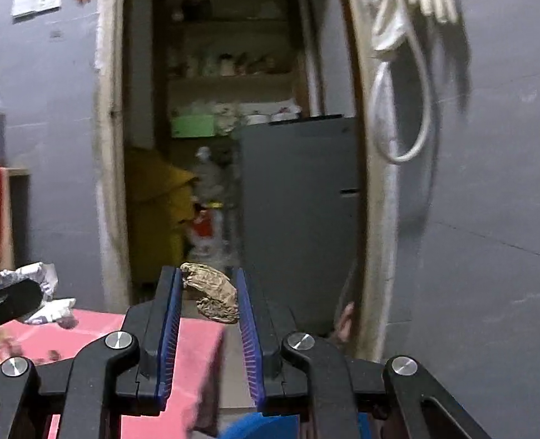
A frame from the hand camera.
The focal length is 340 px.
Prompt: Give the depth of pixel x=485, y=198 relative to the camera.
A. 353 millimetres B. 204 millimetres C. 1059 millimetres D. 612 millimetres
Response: D

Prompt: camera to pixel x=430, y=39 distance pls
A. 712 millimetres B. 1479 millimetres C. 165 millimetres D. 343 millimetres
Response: A

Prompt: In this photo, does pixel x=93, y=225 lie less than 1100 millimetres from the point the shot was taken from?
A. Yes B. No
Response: A

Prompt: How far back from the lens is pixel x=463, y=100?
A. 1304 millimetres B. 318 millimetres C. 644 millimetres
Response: C

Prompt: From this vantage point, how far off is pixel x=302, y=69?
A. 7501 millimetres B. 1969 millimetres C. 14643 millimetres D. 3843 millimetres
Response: B

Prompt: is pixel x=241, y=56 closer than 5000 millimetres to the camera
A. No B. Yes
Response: B

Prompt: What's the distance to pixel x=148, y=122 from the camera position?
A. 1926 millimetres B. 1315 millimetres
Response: A

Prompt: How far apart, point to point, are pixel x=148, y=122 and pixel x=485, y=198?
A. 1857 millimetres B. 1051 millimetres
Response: A

